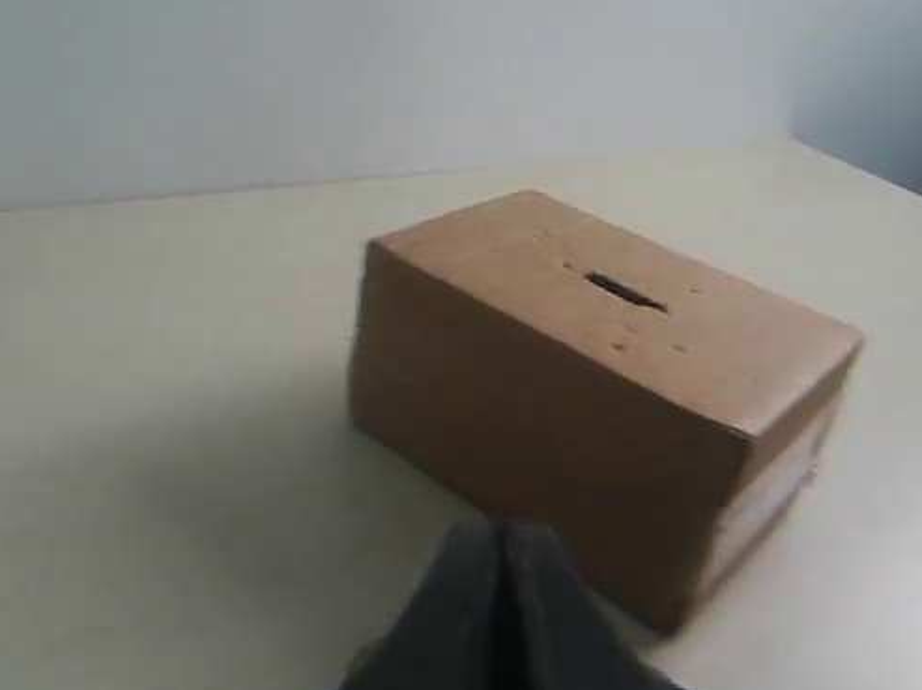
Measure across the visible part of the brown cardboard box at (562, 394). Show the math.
True size ≈ 22.3 cm
Endpoints: (360, 307), (793, 494)
Size in pixels = √((793 − 360)² + (494 − 307)²) = 472 px
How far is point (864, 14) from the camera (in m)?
1.052
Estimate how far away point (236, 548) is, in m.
0.388
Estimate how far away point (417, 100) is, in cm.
75.6
